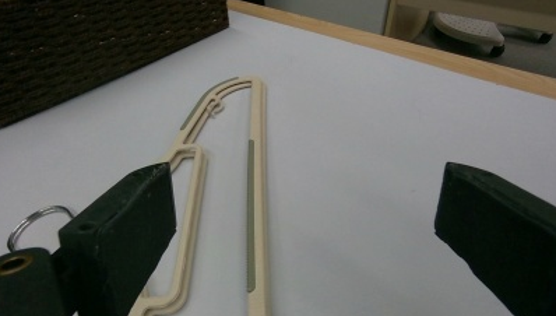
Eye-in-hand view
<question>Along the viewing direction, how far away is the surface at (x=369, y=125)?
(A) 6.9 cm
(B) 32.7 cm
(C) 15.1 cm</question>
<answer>(B) 32.7 cm</answer>
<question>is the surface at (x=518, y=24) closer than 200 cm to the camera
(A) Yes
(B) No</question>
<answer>(A) Yes</answer>
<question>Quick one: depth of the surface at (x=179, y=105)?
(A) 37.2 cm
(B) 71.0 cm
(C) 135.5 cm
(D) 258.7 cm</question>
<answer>(A) 37.2 cm</answer>
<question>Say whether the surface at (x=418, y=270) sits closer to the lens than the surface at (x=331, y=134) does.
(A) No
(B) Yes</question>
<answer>(B) Yes</answer>
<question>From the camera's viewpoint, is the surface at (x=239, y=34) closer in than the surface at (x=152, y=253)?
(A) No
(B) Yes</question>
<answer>(A) No</answer>
